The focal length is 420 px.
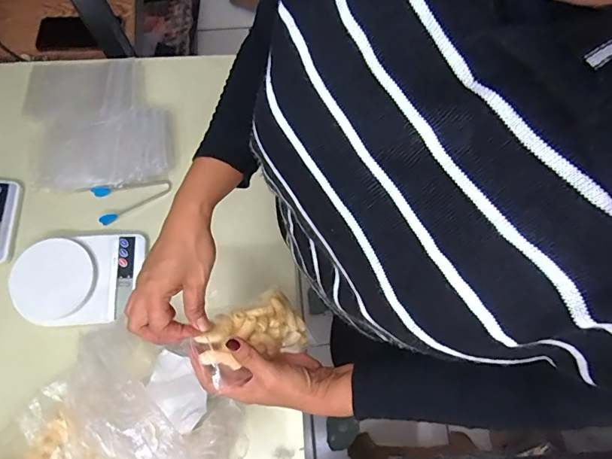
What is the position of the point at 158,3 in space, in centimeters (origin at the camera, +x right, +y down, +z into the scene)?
(-47.2, -72.3, 135.8)

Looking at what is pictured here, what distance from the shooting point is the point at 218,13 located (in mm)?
1564

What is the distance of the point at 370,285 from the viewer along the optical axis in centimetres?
26.8

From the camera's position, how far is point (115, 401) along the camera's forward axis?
43.3cm

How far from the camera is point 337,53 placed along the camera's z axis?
24.5cm

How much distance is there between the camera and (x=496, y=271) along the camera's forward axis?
213 millimetres

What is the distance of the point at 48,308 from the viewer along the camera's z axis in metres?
0.58

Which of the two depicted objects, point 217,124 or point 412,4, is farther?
point 217,124

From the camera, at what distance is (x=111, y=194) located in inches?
25.83

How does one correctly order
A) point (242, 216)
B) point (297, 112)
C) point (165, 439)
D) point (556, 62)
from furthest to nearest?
point (242, 216) > point (165, 439) > point (297, 112) > point (556, 62)

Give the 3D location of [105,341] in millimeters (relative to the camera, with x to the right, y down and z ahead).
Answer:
(-229, 128, 486)

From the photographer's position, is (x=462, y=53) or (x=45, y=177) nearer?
(x=462, y=53)

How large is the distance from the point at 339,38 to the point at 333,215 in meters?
0.10

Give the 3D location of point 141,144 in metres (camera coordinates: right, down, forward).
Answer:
(-0.248, -0.127, 0.638)

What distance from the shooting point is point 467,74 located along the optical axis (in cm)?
19.8

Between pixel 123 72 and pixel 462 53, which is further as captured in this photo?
pixel 123 72

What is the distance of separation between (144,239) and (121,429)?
299mm

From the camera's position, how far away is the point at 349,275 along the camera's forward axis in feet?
0.94

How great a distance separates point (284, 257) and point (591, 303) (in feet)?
1.58

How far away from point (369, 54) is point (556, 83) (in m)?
0.10

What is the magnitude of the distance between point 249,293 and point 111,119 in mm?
343

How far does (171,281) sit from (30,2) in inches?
33.15

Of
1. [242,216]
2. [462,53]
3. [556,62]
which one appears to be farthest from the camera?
[242,216]
